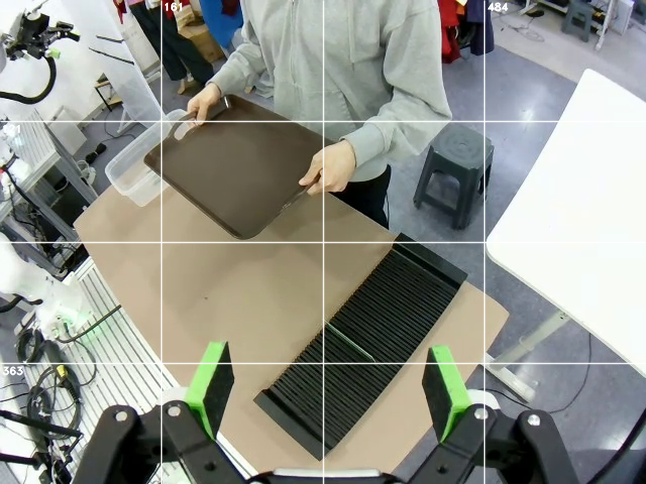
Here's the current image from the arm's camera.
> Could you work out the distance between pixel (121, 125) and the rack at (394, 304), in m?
2.97
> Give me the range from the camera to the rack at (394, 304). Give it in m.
0.74
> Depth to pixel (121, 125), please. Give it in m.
2.67
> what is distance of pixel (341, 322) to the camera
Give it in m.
0.74
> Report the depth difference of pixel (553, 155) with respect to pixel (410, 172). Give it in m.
-1.15
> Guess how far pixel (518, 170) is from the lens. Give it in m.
1.93
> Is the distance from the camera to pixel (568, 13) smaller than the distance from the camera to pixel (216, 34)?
Nope
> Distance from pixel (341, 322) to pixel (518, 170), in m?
1.78
